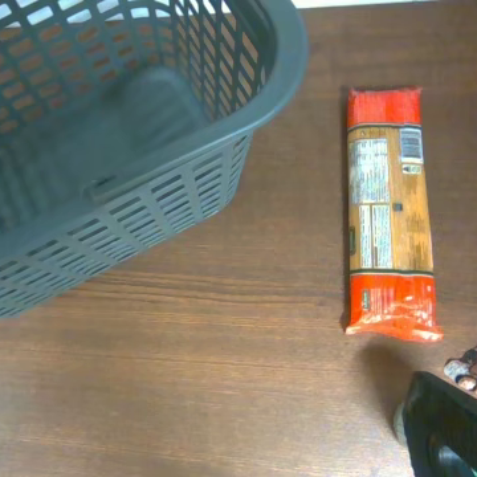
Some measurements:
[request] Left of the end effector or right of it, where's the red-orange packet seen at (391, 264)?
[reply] Right.
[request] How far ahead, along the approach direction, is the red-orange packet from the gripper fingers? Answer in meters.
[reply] 0.351 m.
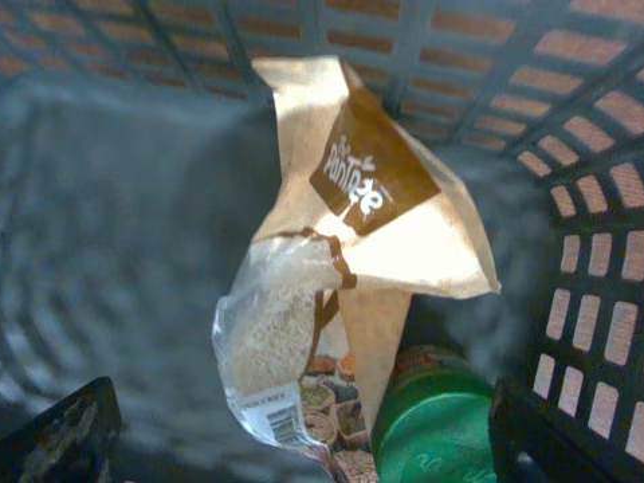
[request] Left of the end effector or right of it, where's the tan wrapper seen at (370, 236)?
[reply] Right.
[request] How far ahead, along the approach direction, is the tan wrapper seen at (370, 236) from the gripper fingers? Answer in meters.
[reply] 0.088 m.
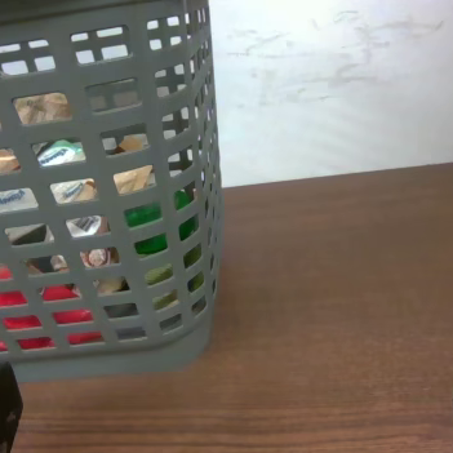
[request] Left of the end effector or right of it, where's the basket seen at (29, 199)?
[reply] Left.
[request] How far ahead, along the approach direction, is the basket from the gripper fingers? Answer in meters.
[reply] 0.148 m.
